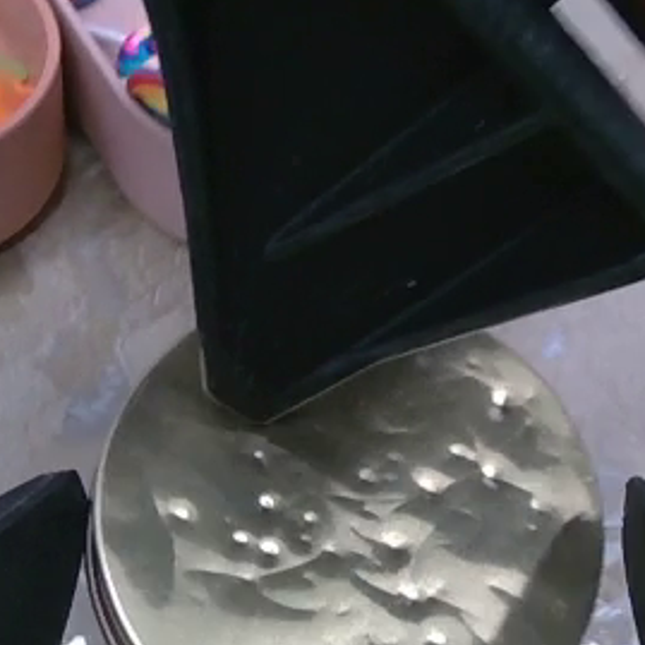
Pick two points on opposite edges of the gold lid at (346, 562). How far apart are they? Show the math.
True size ≈ 7.9 cm
Opposite edges: (89, 562), (600, 562)
Size in pixels = 600 - 89 = 511 px
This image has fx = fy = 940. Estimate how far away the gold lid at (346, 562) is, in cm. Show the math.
Depth = focal length · true size / size in pixels = 940 · 7.9 / 511 = 14.5 cm
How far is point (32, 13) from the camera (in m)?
0.219
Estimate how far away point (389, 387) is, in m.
0.157
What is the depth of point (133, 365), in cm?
22.2
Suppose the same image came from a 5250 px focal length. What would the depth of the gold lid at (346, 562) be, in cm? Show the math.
Depth = focal length · true size / size in pixels = 5250 · 7.9 / 511 = 81.2 cm
